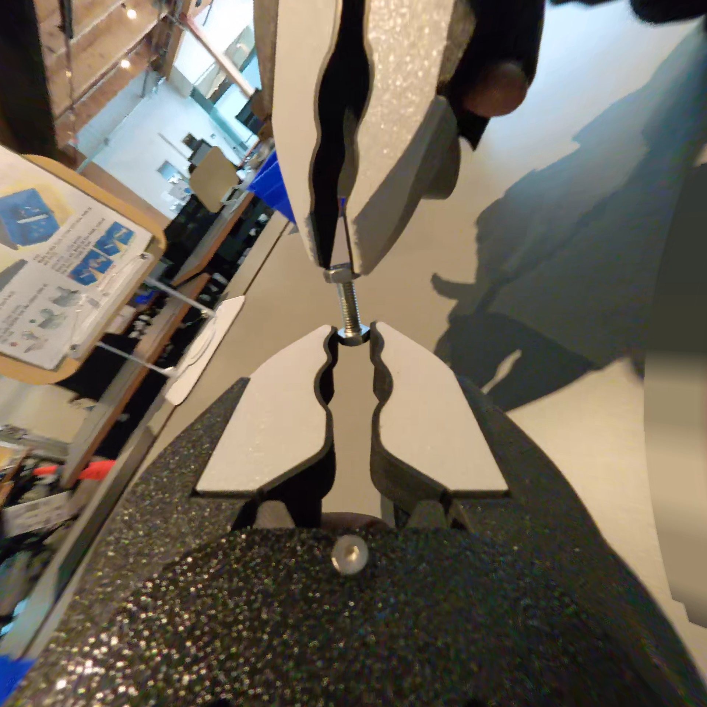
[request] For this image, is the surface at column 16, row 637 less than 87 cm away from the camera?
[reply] Yes
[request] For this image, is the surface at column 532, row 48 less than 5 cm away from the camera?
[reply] No
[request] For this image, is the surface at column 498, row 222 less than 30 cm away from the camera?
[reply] Yes
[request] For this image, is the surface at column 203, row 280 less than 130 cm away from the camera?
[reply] No
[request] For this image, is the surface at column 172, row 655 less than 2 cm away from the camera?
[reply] No
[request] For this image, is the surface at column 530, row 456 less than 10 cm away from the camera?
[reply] Yes
